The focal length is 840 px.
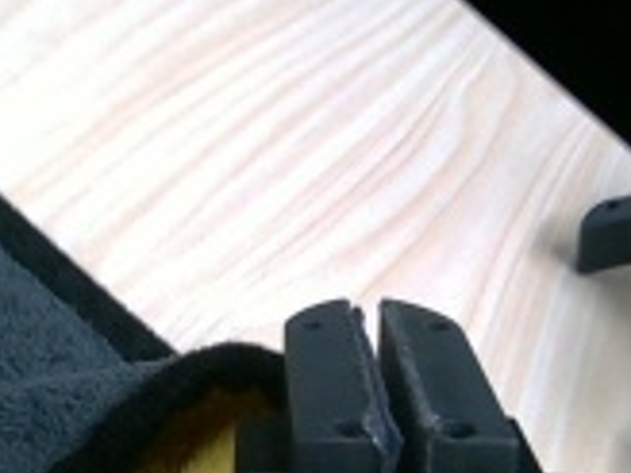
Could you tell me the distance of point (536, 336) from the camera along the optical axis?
0.23m

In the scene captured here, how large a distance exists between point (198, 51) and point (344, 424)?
17.0 cm

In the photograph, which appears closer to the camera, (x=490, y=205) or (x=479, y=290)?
(x=479, y=290)

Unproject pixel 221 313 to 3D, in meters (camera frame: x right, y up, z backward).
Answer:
(-0.020, -0.016, -0.173)

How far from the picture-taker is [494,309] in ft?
0.76

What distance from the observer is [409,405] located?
0.09 meters

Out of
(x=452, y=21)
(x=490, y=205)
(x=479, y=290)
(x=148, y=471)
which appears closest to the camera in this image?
(x=148, y=471)

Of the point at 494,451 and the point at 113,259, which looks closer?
the point at 494,451

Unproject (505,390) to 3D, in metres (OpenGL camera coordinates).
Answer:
(0.048, -0.039, -0.209)

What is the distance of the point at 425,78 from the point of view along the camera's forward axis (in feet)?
0.99

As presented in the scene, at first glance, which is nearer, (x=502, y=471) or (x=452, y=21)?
(x=502, y=471)

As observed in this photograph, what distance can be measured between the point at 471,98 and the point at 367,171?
0.09 meters

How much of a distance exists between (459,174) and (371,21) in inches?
2.83

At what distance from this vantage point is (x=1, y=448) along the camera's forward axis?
0.12 metres

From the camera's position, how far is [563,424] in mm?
212

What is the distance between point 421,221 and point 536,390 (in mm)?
57

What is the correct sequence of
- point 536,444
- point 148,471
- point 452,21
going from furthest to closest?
point 452,21, point 536,444, point 148,471

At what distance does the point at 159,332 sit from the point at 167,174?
4.6 cm

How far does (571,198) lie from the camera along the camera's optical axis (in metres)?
0.30

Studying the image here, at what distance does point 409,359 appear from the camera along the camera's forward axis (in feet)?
0.31

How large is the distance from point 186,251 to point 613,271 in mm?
164

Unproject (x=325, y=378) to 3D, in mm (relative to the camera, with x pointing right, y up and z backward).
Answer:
(1, -16, -91)

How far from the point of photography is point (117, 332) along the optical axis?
0.15m
